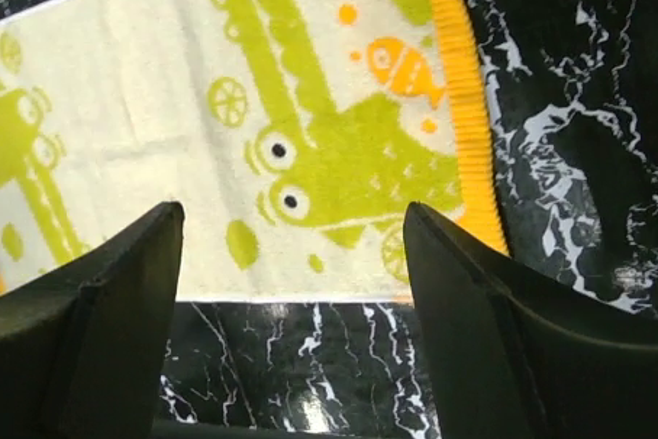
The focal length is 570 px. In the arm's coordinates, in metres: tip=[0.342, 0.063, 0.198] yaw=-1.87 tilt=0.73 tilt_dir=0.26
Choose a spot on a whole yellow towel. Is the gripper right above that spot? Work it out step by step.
Whole yellow towel: at (274, 77)
Going straight down, the gripper lands at: (441, 92)
Offset right in the image ≈ -0.103 m
Offset up in the image ≈ 0.002 m
Image right, in the arm's axes = (cos(yaw), sin(yaw)) = (cos(-1.87), sin(-1.87)) = (-0.295, -0.956)
Image up, in the arm's axes = (-sin(yaw), cos(yaw)) = (0.956, -0.295)
Move = offset right × image right + offset up × image up = -0.103 × (-0.295, -0.956) + 0.002 × (0.956, -0.295) = (0.032, 0.098) m
Goal = tip + move = (0.342, 0.063) + (0.032, 0.098) = (0.374, 0.161) m
Distance to move = √(0.032² + 0.098²) = 0.103 m
Lined up (within 0.02 m)? 0.103 ≥ 0.02, so no
